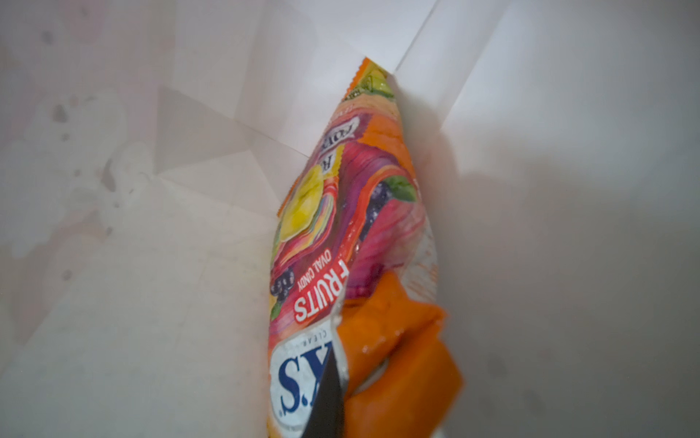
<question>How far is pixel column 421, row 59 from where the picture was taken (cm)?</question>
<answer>12.1 cm</answer>
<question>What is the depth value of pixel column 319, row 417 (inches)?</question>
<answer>2.4 in</answer>
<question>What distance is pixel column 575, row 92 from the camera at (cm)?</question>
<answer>7.9 cm</answer>
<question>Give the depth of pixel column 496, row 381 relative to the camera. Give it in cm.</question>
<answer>9.6 cm</answer>
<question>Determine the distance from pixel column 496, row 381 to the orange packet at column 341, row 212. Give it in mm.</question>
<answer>87 mm</answer>
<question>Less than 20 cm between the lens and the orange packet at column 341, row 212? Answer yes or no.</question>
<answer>Yes</answer>
